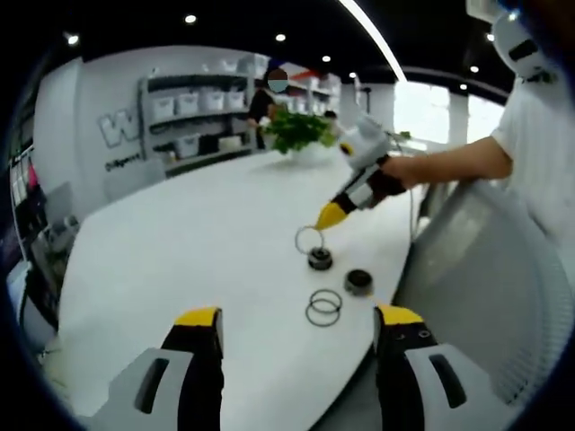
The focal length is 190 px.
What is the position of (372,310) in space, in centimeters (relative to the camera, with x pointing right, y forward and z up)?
(10.7, 22.6, -12.1)

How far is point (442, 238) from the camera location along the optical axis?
26.6 centimetres

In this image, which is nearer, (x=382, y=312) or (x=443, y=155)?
(x=382, y=312)

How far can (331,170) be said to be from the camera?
0.89 meters

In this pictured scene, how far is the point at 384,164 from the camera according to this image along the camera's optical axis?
26.0cm

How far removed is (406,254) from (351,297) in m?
0.16

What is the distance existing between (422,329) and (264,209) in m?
0.48

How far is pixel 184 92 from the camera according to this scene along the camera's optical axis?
1.87 m

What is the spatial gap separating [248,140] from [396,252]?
10.129 feet

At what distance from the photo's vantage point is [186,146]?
2.01 m

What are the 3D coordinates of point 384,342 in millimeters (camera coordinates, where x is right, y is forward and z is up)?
(43, 69, -57)

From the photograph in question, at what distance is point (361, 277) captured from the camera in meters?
0.26

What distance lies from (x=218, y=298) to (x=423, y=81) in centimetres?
564.9

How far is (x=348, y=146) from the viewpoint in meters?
0.28

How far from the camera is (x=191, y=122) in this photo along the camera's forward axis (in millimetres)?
2187

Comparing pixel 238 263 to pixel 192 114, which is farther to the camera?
pixel 192 114

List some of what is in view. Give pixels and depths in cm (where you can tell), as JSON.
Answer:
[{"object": "green plant", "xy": [297, 131], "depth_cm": 85.3}, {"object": "thin black rubber ring", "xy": [308, 240]}]

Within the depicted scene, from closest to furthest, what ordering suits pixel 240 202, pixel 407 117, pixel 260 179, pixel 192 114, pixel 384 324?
pixel 384 324 < pixel 240 202 < pixel 260 179 < pixel 192 114 < pixel 407 117
